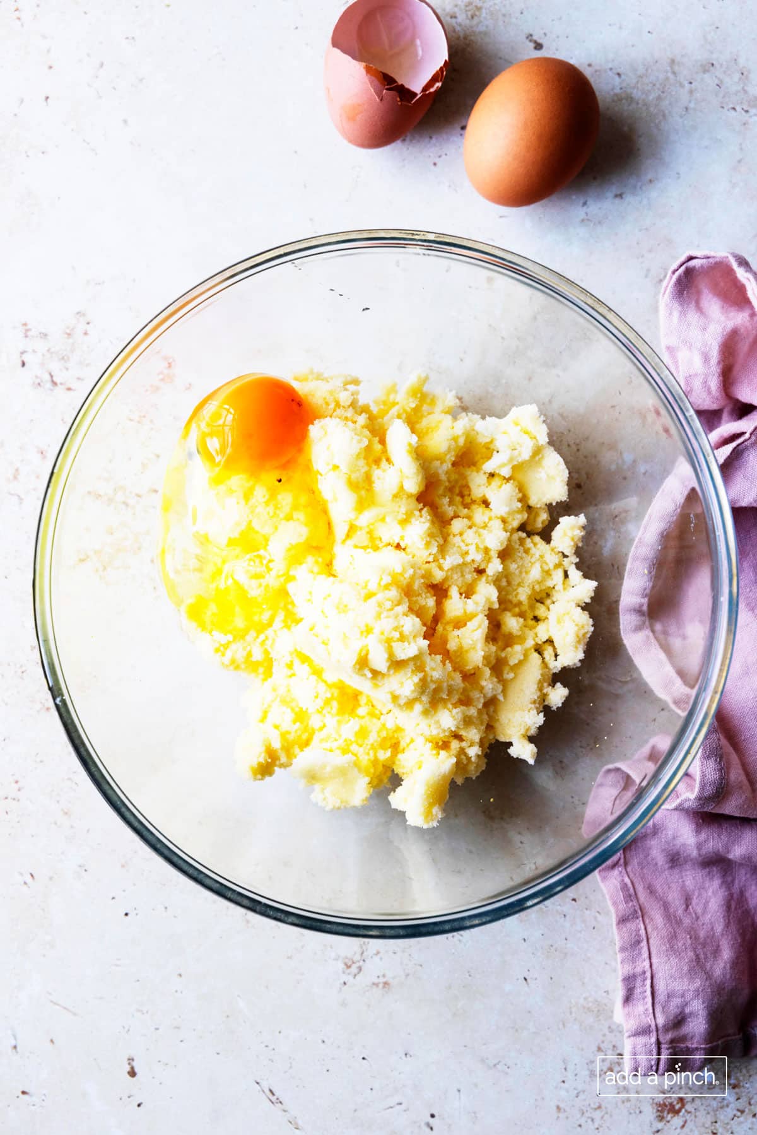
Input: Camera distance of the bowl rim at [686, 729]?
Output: Roughly 39.4 cm.
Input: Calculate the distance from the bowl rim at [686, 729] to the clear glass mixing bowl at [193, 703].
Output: Somewhere around 17.2 cm.
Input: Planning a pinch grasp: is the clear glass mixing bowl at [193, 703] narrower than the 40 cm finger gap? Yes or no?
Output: Yes
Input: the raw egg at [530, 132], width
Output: Looks like 4.3 cm.
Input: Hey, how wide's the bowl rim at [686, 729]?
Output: Probably around 23.6 cm.
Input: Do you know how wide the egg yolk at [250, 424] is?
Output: Close to 3.7 cm.
